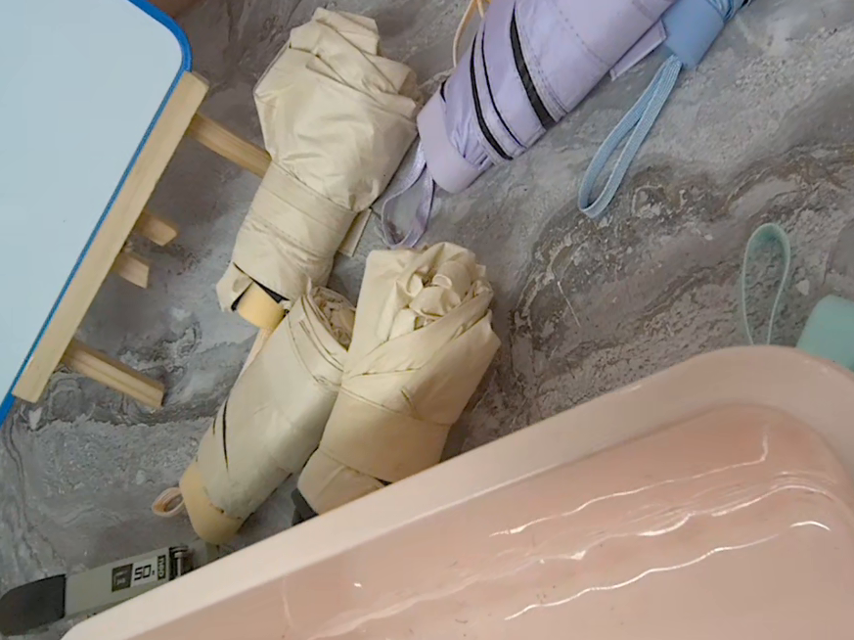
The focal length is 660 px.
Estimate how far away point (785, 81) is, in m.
0.293
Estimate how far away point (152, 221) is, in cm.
42.8
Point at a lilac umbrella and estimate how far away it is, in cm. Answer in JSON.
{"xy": [582, 1], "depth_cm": 28.6}
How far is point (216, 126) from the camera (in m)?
0.419
